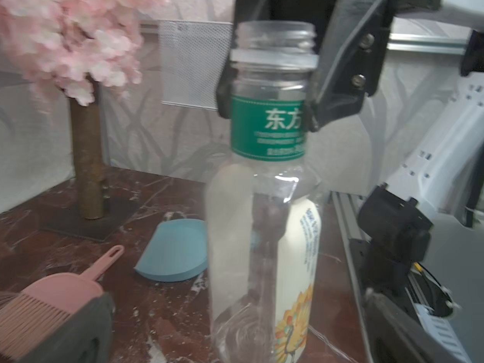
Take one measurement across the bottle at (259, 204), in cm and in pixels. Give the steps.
True size ≈ 6.5 cm
Edge pixels: (205, 197), (321, 214)
Size in the image = √((321 - 205)² + (214 - 197)²) = 117 px
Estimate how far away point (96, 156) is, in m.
0.509
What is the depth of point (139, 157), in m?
0.856
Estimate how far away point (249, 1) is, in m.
0.156
